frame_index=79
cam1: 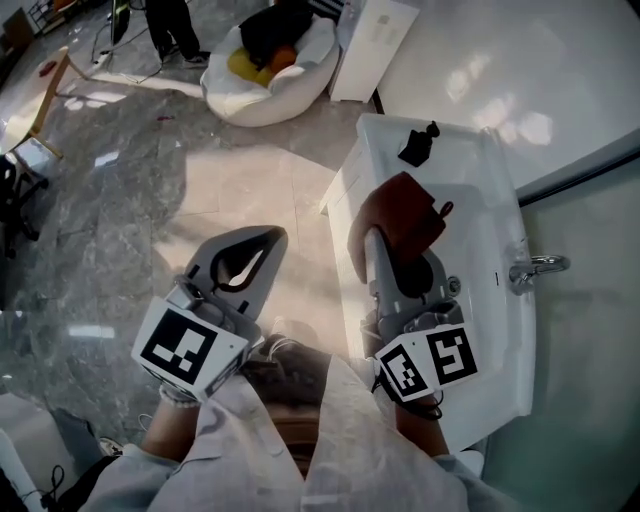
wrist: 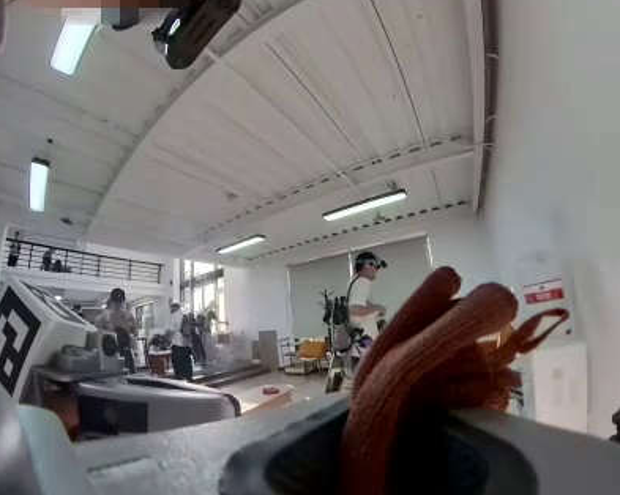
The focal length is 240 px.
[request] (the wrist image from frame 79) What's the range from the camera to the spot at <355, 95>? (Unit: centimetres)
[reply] 196
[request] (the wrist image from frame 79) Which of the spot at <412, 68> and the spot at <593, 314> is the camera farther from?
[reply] spot at <412, 68>
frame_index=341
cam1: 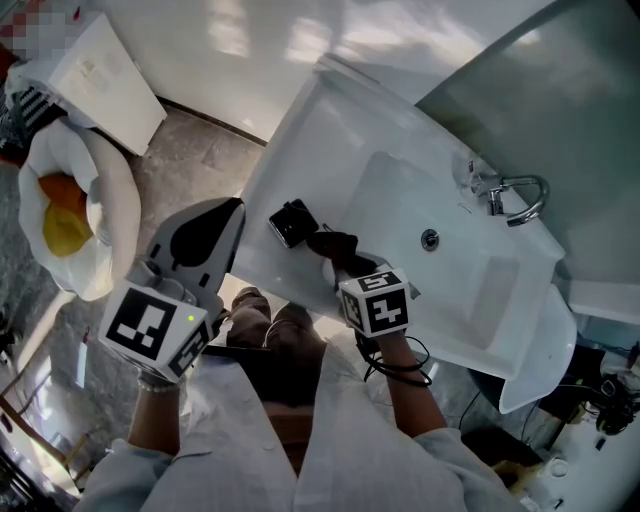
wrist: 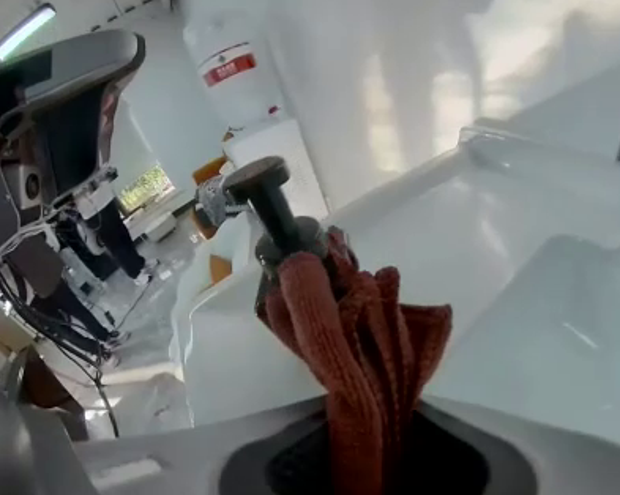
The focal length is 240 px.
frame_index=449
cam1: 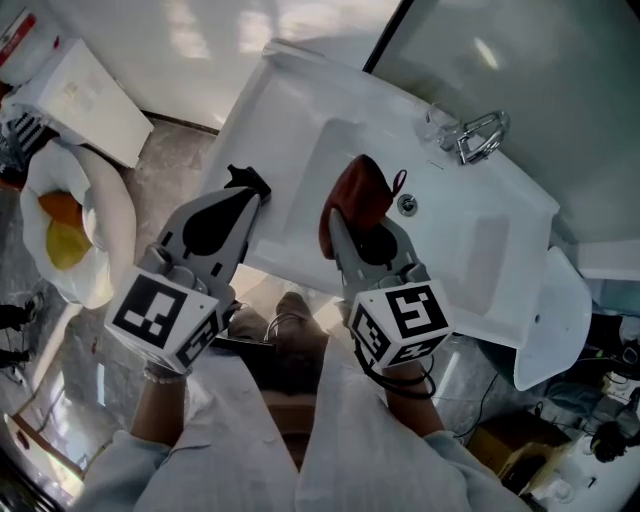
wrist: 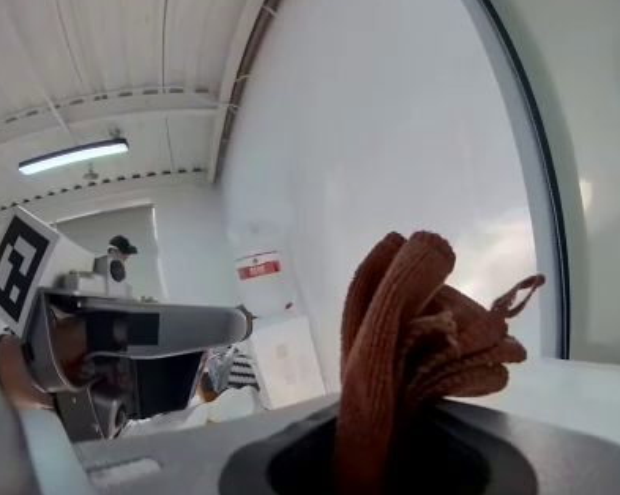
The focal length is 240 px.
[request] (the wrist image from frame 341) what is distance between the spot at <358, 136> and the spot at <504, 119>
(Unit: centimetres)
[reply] 46
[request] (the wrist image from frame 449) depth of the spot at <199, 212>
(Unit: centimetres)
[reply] 400
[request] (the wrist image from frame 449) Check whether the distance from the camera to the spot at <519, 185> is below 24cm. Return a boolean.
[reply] false
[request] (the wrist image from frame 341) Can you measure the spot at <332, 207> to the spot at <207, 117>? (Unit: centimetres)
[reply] 312
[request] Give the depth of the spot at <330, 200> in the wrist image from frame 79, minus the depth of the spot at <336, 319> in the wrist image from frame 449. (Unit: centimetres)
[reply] 255
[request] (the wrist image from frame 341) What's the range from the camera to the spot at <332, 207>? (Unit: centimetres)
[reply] 117
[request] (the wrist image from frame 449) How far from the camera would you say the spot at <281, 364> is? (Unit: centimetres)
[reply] 109
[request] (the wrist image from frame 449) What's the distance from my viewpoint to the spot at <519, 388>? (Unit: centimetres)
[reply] 27
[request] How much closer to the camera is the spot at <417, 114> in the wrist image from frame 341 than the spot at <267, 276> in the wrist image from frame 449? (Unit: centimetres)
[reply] 73
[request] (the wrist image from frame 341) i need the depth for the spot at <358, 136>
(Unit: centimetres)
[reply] 69
